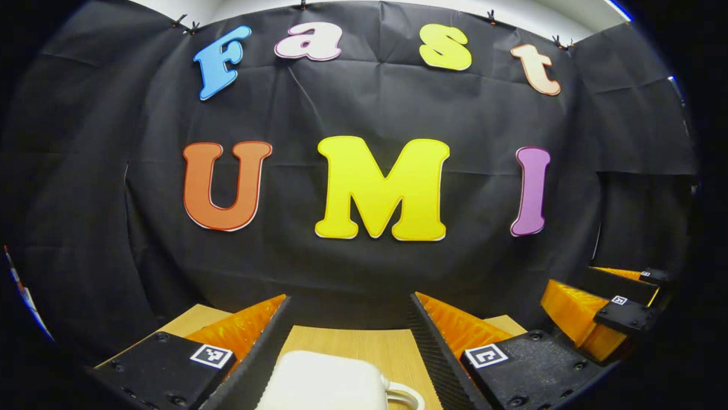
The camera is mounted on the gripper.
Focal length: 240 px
> For this image, determine the depth of pixel (553, 248). (Unit: cm) Format: JSON
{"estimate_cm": 58.2}
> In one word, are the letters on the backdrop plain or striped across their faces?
Plain
> Depth reading at pixel (311, 263) in cm? Format: JSON
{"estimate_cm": 59.4}
> What distance is the black cloth wall @ (358, 268) from the camera at in cm? Format: JSON
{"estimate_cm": 59.7}
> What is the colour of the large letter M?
The large letter M is yellow.
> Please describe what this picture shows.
The picture shows a fisheye view of a white mug on a wooden surface between two gripper fingers, with colourful letters spelling "Fast UMI" on a black cloth backdrop.
